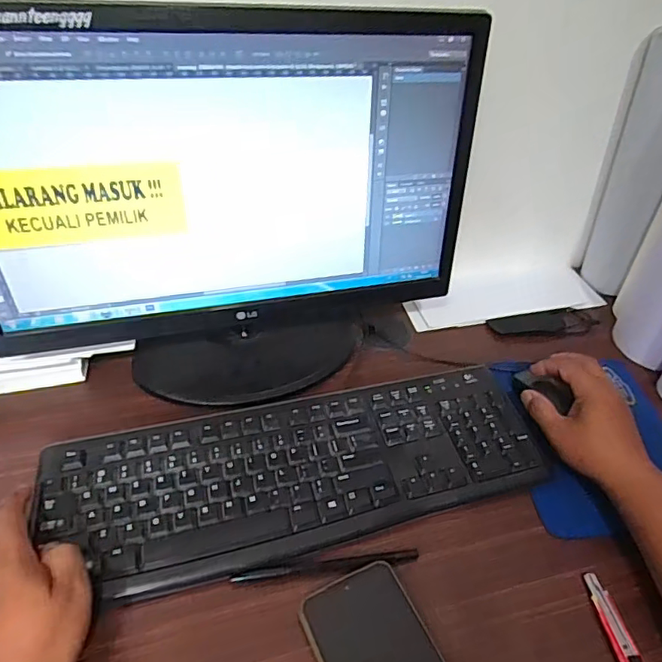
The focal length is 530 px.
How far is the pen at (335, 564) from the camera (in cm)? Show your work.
Edges: (232, 575), (418, 556)
Physical size across the line of sight ≈ 14.9 cm
Size in pixels = √((418 − 232)² + (575 − 556)²) = 187 px
Depth = focal length × physical size / size in pixels = 530 × 14.9 / 187 = 42.2 cm
